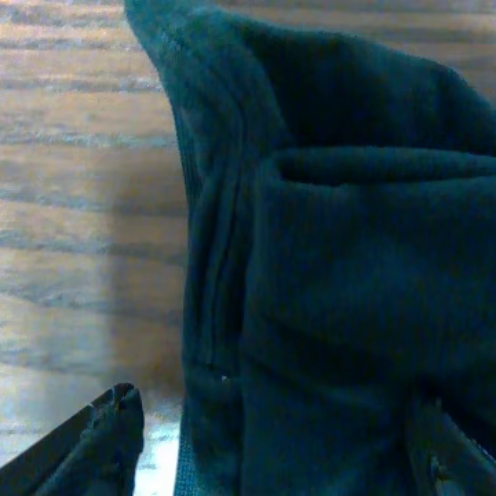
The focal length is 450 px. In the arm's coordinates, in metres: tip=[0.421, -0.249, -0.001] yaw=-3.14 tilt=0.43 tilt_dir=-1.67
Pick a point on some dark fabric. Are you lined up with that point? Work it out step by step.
Dark fabric: pixel (453, 247)
Going straight down, the gripper lands at: (269, 402)
Gap right in the picture ≈ 0.037 m
Gap up in the picture ≈ 0.035 m
Picture right, in the arm's axes = (cos(yaw), sin(yaw)) = (cos(-3.14), sin(-3.14)) = (-1.000, -0.002)
Picture up, in the arm's axes = (-sin(yaw), cos(yaw)) = (0.002, -1.000)
Move = gap right × picture right + gap up × picture up = 0.037 × (-1.000, -0.002) + 0.035 × (0.002, -1.000) = (-0.037, -0.035) m
New position = tip + move = (0.421, -0.249) + (-0.037, -0.035) = (0.384, -0.284) m
Distance to move = √((-0.037)² + (-0.035)²) = 0.051 m
Lined up (within 0.02 m)? 0.051 ≥ 0.02, so no
